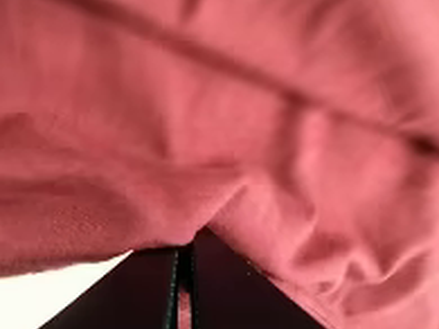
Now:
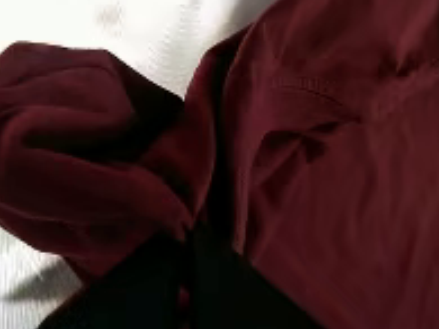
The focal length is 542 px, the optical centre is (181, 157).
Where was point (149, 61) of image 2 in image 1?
out of view
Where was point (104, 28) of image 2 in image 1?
out of view
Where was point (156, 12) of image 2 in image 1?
out of view
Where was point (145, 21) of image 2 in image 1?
out of view
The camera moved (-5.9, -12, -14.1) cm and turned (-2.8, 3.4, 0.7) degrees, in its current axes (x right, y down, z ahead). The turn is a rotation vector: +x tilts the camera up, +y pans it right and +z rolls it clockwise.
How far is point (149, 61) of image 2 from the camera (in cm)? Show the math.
Same point in image 1: out of view, so can't triangulate
Estimated depth ≈ 25.1 cm
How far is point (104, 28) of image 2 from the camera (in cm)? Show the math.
Same point in image 1: out of view, so can't triangulate
Estimated depth ≈ 23.6 cm
